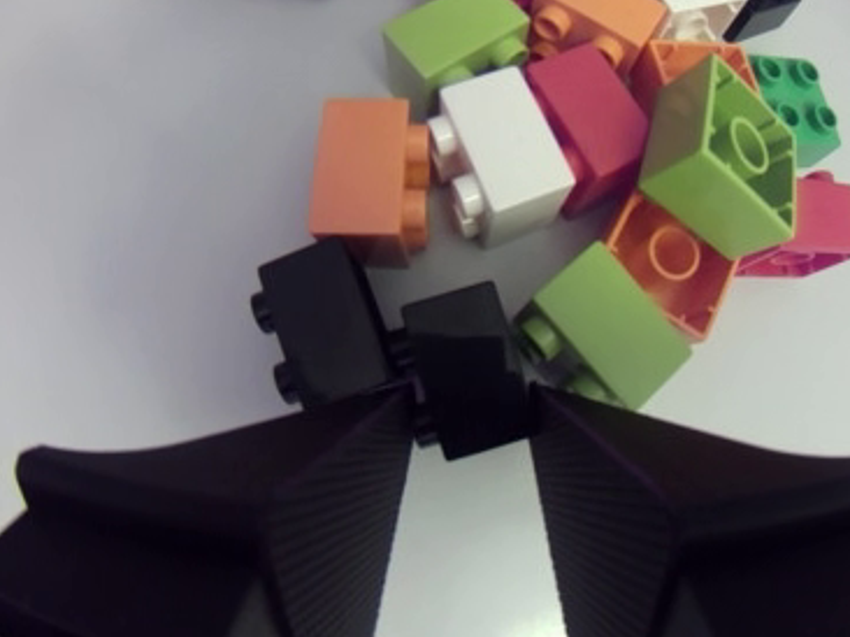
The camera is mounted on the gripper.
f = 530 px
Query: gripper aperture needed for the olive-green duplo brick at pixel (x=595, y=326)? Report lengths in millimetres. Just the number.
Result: 31
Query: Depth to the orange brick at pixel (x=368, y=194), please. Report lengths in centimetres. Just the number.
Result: 10.7
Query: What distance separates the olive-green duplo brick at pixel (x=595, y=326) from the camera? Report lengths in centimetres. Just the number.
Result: 10.2
